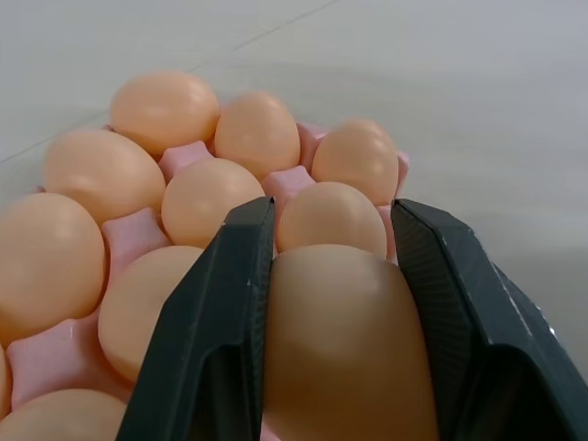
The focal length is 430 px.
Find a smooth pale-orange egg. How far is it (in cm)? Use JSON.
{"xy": [164, 110], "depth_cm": 18.0}
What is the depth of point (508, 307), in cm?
6.0
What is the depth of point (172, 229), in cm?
14.5
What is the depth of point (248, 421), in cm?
6.2
